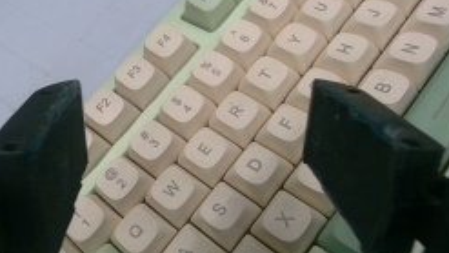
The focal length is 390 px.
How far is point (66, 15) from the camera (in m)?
0.268
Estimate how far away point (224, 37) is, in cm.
16.1
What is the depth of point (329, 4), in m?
0.157
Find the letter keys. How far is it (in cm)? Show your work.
Pixel: (204, 157)
Edge pixels: (194, 174), (222, 136)
Apparent size = √((222 − 194)² + (174 − 136)²) = 47 px
Real size ≈ 1.7 cm
Distance = focal length × real size ÷ apparent size = 390 × 1.7 ÷ 47 = 14.1 cm
